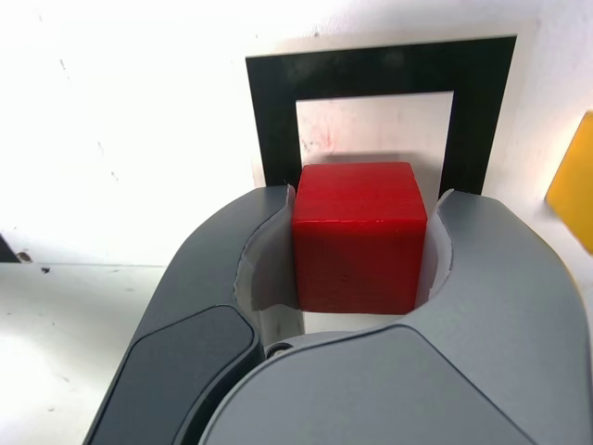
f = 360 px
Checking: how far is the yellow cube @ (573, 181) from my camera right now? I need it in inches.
Approx. 5.5 inches.
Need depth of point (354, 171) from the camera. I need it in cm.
Approx. 13.4 centimetres.
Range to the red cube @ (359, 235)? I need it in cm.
Approx. 10.6 centimetres.
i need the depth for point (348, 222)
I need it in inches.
Approx. 4.1 inches.
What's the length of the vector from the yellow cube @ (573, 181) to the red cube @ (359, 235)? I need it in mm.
Approx. 97 millimetres.
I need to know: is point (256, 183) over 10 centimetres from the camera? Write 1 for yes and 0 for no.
1
